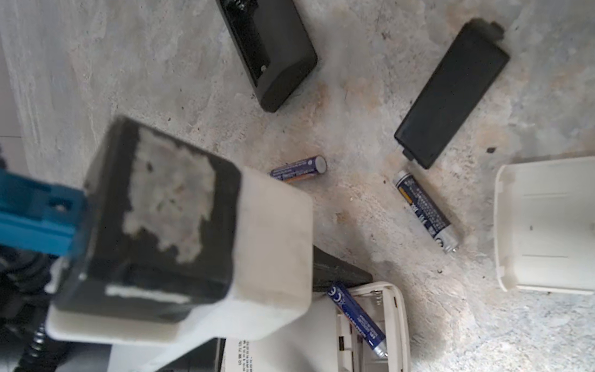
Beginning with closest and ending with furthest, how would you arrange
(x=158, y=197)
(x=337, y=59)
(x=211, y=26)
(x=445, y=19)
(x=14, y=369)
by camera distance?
(x=158, y=197) < (x=14, y=369) < (x=445, y=19) < (x=337, y=59) < (x=211, y=26)

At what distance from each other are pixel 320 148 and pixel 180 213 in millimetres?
151

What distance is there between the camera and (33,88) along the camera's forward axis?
1.796 feet

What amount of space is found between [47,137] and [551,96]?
22.54 inches

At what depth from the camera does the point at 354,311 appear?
17.5cm

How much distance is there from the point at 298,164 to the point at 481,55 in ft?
0.354

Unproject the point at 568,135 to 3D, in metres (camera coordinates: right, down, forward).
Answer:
(0.102, -0.018, 0.127)

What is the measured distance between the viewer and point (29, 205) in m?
0.070

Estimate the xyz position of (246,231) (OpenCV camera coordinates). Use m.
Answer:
(-0.010, 0.009, 0.076)

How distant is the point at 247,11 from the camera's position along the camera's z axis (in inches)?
9.01

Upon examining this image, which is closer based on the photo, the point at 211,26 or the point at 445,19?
the point at 445,19

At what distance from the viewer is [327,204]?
0.702ft

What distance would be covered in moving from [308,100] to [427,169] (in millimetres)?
84

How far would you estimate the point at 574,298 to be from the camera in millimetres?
124

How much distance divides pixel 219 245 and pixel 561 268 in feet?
0.434

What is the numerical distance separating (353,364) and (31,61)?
541mm

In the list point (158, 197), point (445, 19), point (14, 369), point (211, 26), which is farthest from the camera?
point (211, 26)

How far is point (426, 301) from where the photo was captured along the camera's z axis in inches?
6.71

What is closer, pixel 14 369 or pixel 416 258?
pixel 14 369

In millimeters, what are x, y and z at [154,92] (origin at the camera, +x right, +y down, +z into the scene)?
(-112, -67, 340)

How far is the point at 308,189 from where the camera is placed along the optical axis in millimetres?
224

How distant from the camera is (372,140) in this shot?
0.190 m

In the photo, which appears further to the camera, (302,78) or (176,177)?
(302,78)
